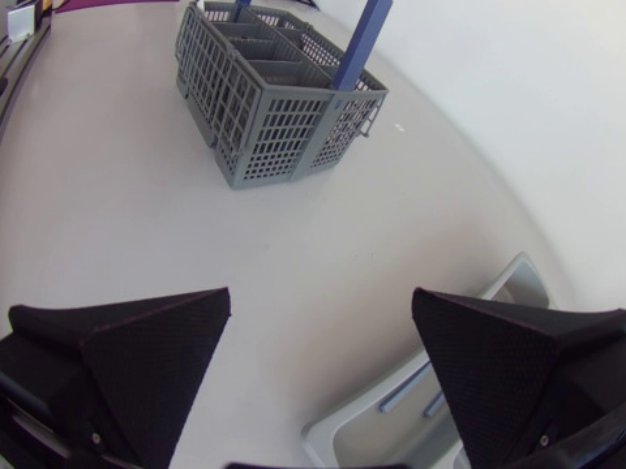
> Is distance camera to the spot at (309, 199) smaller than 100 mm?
no
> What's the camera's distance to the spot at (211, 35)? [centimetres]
21.4 cm
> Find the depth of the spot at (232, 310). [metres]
0.215 m
